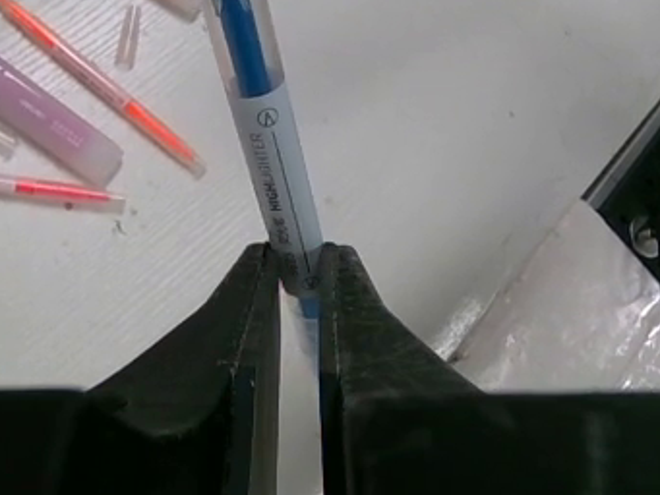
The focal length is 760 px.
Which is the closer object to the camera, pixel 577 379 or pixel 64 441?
pixel 64 441

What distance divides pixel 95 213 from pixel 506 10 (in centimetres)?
31.3

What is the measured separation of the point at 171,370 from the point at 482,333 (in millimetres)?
392

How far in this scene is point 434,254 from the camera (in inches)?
18.18

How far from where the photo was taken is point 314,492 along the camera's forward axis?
0.409 m

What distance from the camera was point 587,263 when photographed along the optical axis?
49.8cm

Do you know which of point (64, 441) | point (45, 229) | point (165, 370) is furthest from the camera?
point (45, 229)

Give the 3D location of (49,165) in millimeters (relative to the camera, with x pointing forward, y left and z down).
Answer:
(386, 144, -42)

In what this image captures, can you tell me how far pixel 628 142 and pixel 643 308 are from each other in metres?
0.120

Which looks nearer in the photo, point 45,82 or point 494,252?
point 45,82

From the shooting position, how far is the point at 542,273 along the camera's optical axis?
1.592ft

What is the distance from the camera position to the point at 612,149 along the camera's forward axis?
20.86 inches

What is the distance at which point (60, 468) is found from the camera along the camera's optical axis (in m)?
0.034

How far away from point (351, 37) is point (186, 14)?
104 mm

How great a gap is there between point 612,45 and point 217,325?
0.526 metres

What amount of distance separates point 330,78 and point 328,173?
6.0cm

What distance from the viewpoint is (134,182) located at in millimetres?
401

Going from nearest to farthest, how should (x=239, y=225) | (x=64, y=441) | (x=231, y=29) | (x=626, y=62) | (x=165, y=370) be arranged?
1. (x=64, y=441)
2. (x=165, y=370)
3. (x=231, y=29)
4. (x=239, y=225)
5. (x=626, y=62)

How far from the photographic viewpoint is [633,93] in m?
0.548

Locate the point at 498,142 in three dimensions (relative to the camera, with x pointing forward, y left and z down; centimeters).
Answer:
(49.4, -11.1, -7.0)

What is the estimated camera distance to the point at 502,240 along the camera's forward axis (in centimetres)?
48.1

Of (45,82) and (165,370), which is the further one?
(45,82)

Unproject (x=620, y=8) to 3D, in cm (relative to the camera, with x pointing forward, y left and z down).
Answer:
(56.0, -22.2, -18.2)
